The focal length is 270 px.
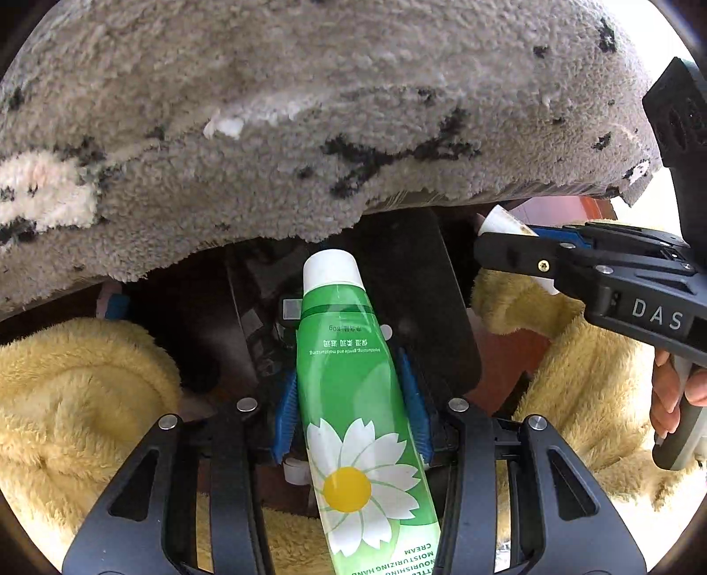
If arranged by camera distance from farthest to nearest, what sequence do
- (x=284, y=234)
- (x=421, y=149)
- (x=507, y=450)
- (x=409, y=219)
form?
1. (x=409, y=219)
2. (x=284, y=234)
3. (x=421, y=149)
4. (x=507, y=450)

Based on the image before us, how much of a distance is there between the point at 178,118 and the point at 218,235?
0.085 m

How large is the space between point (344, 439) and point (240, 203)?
0.367 ft

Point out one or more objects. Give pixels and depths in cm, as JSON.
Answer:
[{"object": "green hand cream tube", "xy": [354, 376], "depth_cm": 9.7}, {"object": "white tube", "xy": [502, 224], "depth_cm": 11.8}, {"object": "shaggy grey rug", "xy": [309, 111], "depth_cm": 8.3}]

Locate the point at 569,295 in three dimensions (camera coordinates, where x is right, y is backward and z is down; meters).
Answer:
(0.080, -0.078, 0.004)

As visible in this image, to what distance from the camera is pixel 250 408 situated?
75 mm

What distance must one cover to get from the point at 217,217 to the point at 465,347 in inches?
9.08

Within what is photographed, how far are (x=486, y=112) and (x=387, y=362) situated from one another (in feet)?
0.416

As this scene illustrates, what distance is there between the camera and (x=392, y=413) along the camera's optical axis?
9.0 cm

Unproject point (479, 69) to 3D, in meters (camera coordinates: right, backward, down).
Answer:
(0.051, -0.076, -0.088)

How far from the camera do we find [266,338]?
0.629ft

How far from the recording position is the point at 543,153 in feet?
0.480

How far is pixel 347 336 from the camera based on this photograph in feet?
0.344

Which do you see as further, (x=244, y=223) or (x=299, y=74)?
(x=244, y=223)

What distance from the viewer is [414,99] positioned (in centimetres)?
9.0

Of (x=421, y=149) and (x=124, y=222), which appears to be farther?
(x=421, y=149)

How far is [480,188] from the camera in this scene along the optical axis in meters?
0.170

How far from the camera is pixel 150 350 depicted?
21.6 cm
